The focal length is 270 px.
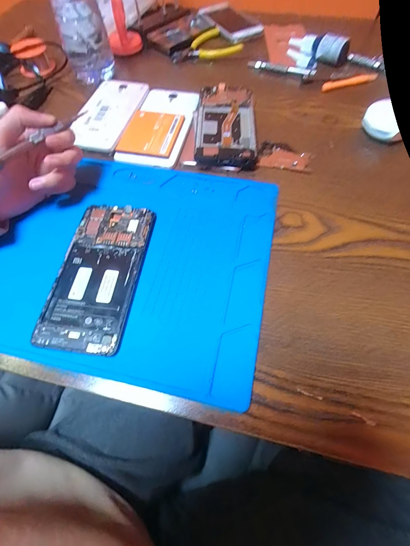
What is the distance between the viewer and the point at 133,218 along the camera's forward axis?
277 mm

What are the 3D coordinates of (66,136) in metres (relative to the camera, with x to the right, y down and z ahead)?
(-0.132, -0.129, 0.260)

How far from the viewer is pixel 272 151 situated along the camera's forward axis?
1.085ft

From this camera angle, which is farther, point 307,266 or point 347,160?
point 347,160

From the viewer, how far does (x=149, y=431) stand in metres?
0.413

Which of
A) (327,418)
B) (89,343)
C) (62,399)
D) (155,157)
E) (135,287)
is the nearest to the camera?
(327,418)

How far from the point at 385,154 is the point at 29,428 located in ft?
2.092

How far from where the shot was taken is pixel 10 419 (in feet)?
1.395

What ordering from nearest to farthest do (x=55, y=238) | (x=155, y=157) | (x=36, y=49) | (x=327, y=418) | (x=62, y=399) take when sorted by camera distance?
(x=327, y=418), (x=55, y=238), (x=155, y=157), (x=36, y=49), (x=62, y=399)

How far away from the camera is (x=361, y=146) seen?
338mm

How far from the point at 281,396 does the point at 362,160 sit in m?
0.287

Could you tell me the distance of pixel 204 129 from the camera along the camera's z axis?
0.336 m

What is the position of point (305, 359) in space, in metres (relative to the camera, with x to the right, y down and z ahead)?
(0.079, 0.068, 0.216)

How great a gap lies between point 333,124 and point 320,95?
0.066 m

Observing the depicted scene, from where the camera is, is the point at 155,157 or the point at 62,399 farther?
the point at 62,399

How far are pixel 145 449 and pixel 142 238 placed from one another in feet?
1.057

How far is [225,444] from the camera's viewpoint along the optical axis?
0.478 metres

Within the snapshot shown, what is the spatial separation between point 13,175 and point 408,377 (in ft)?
1.217

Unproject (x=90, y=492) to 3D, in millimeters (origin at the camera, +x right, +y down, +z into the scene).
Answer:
(-136, 262, 327)

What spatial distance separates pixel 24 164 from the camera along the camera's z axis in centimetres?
25.0

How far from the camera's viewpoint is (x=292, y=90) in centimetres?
39.9

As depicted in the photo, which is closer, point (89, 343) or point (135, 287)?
point (89, 343)

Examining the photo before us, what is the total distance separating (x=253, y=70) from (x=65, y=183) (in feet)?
1.130
